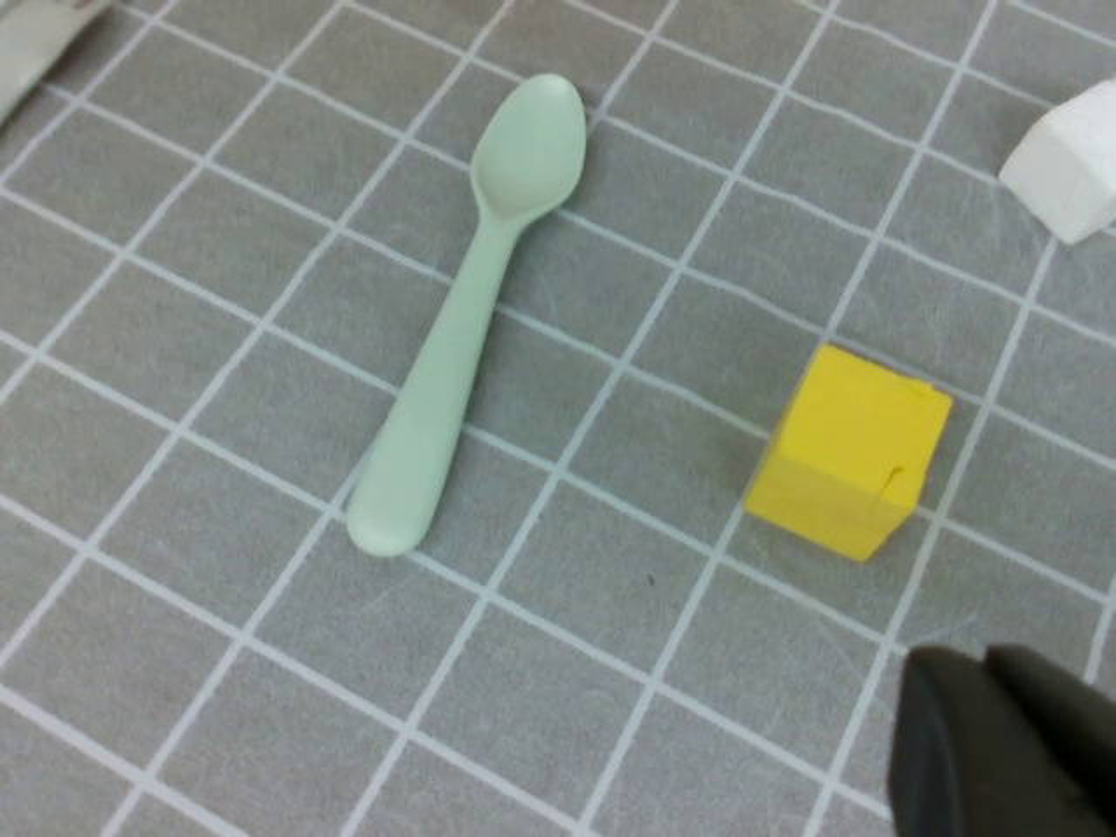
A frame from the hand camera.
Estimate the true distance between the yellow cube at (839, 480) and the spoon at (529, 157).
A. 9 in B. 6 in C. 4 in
B
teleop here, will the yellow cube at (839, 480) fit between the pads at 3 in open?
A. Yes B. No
A
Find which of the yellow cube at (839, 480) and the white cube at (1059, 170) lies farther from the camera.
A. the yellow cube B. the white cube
B
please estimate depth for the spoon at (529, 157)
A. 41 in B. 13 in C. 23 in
B
